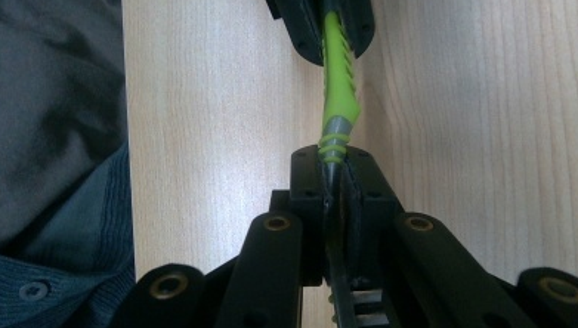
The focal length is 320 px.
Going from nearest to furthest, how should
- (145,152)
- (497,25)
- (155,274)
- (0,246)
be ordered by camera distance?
(155,274) < (497,25) < (145,152) < (0,246)

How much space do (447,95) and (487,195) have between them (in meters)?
0.05

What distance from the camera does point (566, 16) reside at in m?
0.14

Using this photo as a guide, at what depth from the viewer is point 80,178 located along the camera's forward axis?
0.21m

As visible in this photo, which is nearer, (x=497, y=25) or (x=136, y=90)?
(x=497, y=25)

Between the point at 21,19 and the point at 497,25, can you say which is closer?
the point at 497,25

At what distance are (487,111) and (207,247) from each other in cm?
15.2

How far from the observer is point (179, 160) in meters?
0.17

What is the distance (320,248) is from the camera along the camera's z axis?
79 millimetres

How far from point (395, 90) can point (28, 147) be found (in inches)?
8.30

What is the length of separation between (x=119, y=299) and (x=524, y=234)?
0.828 ft

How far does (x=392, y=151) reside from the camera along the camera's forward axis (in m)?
0.15

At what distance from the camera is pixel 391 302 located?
7.2 cm

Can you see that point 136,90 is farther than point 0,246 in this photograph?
No

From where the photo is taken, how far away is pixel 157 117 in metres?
0.17

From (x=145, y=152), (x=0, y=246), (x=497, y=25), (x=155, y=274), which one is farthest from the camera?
(x=0, y=246)

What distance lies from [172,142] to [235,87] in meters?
0.04

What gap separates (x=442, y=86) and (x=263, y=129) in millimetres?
88

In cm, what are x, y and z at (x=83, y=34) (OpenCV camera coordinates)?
(-13.6, -8.6, 21.3)

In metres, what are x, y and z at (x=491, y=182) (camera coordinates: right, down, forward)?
(0.094, 0.009, 0.147)

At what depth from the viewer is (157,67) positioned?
0.17 meters

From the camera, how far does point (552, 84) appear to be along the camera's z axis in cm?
14.2

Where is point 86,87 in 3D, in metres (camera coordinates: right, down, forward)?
(-0.134, -0.051, 0.214)
